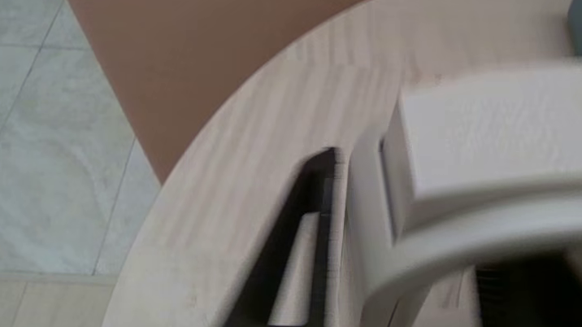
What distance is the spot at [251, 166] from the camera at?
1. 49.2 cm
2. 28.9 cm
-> 2. 28.9 cm
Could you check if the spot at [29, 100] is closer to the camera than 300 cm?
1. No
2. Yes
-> 2. Yes
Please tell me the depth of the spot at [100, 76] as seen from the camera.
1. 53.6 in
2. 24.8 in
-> 1. 53.6 in
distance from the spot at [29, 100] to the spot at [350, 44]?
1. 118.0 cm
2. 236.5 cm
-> 1. 118.0 cm
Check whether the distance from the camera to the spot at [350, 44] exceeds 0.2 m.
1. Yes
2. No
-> 1. Yes
